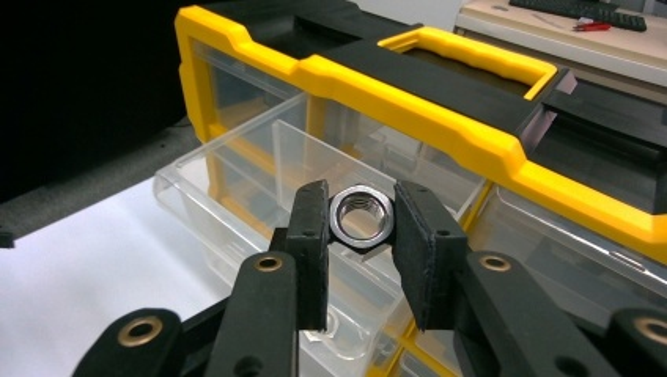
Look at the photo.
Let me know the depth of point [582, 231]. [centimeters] 14.8 cm
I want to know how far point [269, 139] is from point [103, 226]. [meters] 0.414 m
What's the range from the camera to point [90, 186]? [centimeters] 134.8 cm
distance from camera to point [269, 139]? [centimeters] 20.6 cm
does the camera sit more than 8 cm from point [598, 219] Yes
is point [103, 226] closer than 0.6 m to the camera Yes
